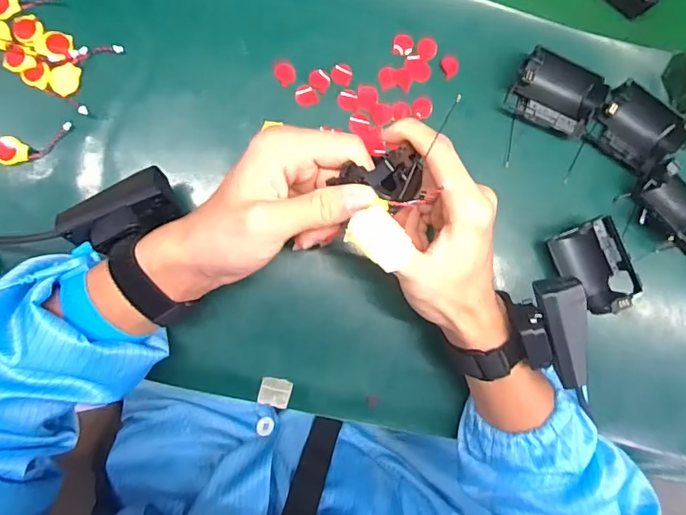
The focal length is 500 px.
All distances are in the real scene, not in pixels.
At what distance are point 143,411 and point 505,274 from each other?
42.5 cm

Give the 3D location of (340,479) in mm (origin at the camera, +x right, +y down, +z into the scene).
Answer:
(-2, 226, 521)

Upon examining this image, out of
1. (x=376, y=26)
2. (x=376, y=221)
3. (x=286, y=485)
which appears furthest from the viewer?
(x=286, y=485)

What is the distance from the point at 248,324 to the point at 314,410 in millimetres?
85

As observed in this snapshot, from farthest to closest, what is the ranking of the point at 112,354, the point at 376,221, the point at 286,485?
the point at 286,485 > the point at 112,354 > the point at 376,221

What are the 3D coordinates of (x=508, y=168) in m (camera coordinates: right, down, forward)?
(0.138, -0.074, 0.409)

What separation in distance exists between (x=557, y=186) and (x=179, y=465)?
1.513ft

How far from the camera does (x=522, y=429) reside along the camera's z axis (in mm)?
351

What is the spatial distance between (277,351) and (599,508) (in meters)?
0.251

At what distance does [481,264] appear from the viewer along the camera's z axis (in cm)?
31.2

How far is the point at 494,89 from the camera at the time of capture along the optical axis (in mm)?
406

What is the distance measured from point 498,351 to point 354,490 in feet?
0.857

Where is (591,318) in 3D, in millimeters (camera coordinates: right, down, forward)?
(210, 51, 417)

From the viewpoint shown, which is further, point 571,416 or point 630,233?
point 630,233

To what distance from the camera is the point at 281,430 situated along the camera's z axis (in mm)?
543

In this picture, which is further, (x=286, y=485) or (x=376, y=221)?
(x=286, y=485)

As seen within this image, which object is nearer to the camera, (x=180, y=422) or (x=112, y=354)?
(x=112, y=354)

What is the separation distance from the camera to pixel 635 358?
0.423 metres

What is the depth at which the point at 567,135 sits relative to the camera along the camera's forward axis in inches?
16.26

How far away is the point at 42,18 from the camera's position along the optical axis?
36.6cm

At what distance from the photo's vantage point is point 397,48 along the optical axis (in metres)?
0.399

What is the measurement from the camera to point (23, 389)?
30.9 centimetres

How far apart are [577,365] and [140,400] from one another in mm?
482
